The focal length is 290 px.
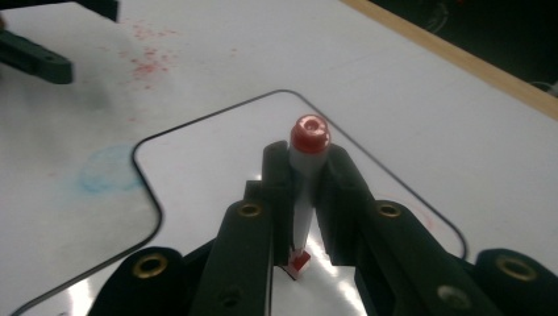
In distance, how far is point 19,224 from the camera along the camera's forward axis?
0.173m

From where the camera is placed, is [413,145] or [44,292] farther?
[413,145]

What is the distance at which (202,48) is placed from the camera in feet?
1.067

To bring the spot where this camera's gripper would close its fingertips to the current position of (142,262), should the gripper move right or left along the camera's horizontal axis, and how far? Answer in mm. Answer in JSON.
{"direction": "left", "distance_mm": 37}

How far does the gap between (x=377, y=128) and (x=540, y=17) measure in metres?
1.627

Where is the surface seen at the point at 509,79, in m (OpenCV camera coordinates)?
(0.318, -0.107, 0.390)

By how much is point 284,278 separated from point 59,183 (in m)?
0.164

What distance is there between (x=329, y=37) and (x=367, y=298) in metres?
0.364

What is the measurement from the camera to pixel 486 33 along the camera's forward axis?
1522 mm

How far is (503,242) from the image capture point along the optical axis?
0.199 m

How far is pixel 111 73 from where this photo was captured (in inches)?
11.03

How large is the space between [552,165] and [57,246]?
391mm

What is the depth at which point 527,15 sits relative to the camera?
1.344 metres

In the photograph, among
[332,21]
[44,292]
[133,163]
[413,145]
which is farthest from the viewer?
[332,21]

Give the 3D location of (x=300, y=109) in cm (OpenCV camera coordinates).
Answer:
(2.1, -4.4, 26.7)

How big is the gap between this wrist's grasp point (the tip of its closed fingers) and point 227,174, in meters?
0.108

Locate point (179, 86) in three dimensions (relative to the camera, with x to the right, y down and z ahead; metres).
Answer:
(-0.096, -0.069, 0.277)

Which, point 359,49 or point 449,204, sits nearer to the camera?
point 449,204

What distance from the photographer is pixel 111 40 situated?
318 millimetres

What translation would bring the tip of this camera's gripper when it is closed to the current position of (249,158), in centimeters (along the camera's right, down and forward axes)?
(-3.1, -0.6, 11.0)

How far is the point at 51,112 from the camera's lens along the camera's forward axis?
0.778 ft

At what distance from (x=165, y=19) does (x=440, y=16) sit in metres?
1.921

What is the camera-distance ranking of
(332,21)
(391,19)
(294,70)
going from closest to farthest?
(294,70) → (332,21) → (391,19)

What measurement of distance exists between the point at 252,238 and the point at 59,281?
0.154 m

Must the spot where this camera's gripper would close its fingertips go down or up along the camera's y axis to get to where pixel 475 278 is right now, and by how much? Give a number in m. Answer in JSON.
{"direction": "down", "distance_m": 0.018}

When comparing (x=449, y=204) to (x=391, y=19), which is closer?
(x=449, y=204)

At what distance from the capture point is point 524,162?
0.841ft
